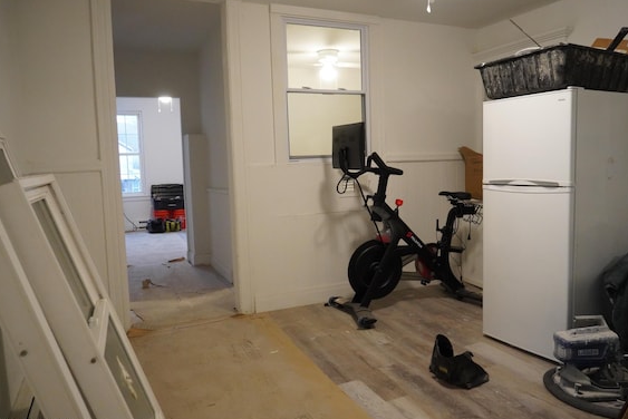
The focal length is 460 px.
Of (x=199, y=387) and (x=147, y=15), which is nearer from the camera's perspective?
(x=199, y=387)

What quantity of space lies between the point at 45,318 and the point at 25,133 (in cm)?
234

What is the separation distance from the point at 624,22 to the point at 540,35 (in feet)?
2.26

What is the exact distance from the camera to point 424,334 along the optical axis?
3140 mm

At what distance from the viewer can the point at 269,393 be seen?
2.42 metres

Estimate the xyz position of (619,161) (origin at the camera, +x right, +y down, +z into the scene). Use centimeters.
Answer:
(182, -29, 267)

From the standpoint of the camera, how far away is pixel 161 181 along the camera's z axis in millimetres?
9509

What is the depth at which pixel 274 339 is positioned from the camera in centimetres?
316

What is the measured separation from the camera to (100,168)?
3.30 meters

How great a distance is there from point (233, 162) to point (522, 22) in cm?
277

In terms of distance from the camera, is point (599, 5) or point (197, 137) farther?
point (197, 137)

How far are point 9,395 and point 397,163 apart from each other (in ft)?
10.6

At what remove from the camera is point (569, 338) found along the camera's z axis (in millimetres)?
2243

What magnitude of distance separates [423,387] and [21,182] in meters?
2.05

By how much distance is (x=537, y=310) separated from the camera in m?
2.69

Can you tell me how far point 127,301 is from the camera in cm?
342

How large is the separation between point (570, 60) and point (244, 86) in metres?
2.25

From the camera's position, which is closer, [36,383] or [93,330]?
[36,383]

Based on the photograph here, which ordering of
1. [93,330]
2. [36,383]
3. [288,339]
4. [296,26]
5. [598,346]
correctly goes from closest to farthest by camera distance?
[36,383] → [93,330] → [598,346] → [288,339] → [296,26]

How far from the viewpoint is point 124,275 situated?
11.2ft

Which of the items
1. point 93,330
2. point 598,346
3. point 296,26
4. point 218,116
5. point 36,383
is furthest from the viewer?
point 218,116

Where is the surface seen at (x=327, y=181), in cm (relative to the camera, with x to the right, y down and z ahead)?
(12, -24, 394)

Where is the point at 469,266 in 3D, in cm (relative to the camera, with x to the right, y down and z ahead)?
(147, 55, 430)
